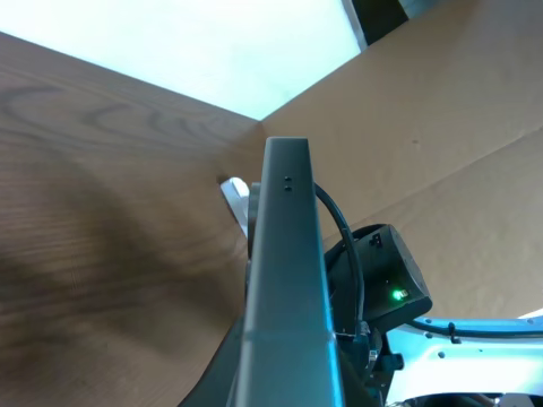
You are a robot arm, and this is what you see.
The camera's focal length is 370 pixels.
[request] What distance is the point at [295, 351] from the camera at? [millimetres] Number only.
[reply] 64
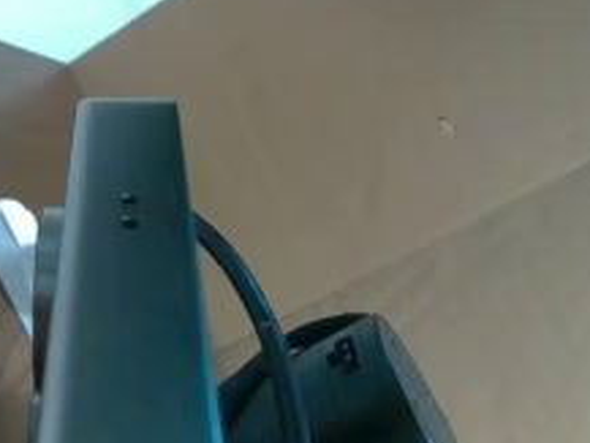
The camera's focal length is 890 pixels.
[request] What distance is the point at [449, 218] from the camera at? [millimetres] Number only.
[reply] 1020
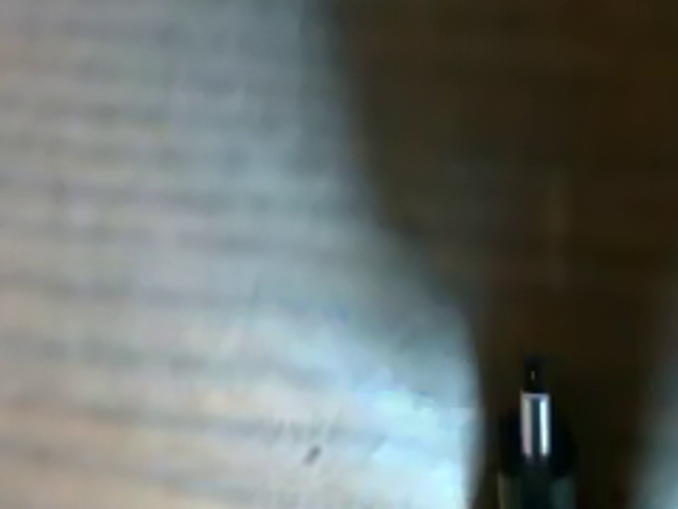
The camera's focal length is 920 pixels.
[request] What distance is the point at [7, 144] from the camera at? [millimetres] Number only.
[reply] 80
